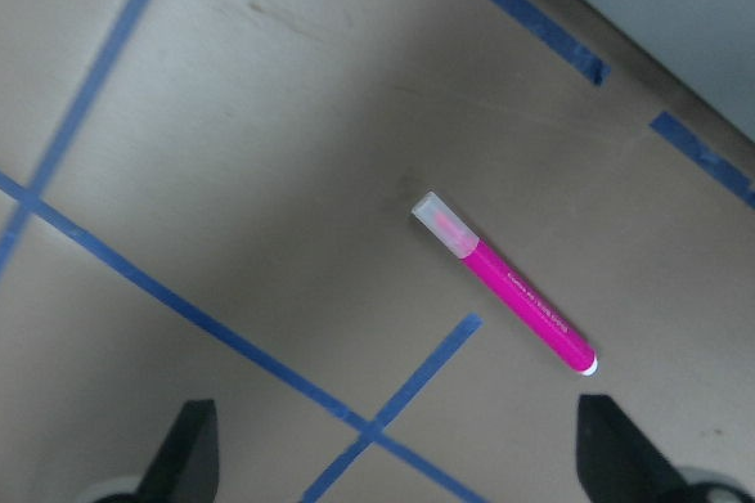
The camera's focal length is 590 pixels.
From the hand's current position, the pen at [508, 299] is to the right.
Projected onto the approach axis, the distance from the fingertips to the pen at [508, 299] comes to 157 millimeters.
